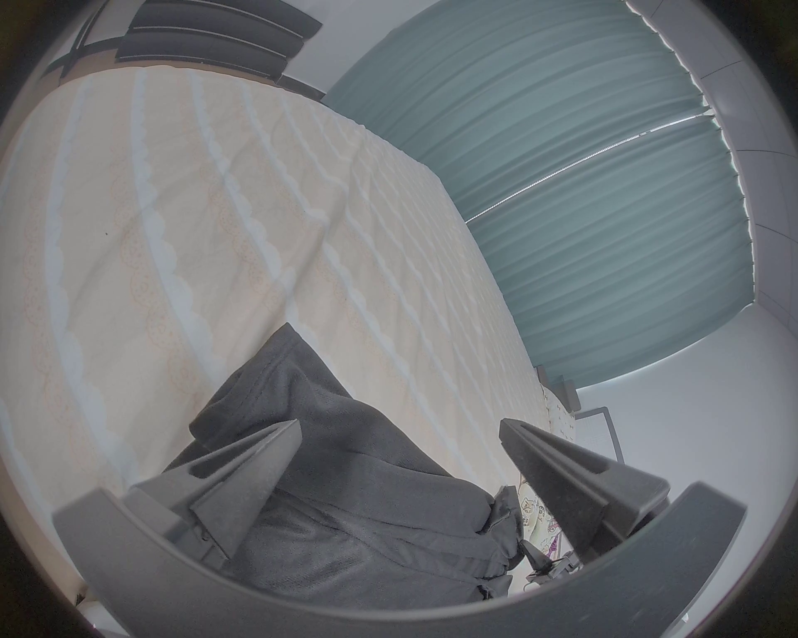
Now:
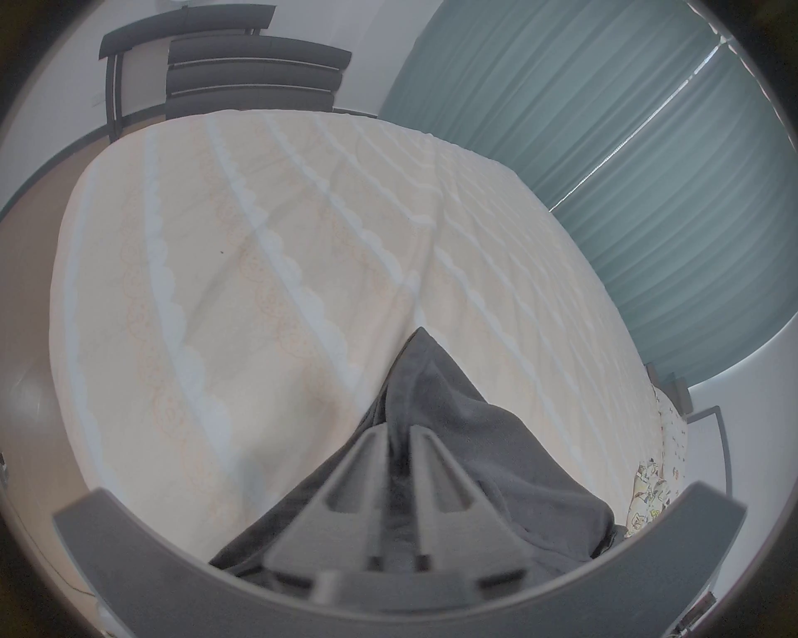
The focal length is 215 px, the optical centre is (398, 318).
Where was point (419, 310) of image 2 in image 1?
[293, 307]
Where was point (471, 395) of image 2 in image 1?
[334, 390]
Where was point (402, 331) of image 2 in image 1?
[268, 326]
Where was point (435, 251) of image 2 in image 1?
[323, 247]
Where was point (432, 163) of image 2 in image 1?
[351, 157]
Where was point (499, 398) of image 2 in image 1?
[366, 394]
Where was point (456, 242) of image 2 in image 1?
[349, 241]
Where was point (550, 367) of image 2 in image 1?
[428, 367]
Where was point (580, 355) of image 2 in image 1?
[463, 356]
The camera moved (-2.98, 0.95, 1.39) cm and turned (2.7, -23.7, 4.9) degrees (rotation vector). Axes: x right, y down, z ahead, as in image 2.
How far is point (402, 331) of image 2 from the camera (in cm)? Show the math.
In image 1: (268, 326)
Lens distortion: too large to triangulate
Depth by eye ~ 15.1 cm
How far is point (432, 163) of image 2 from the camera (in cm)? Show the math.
In image 1: (351, 157)
Lens distortion: too large to triangulate
Depth by eye ~ 34.8 cm
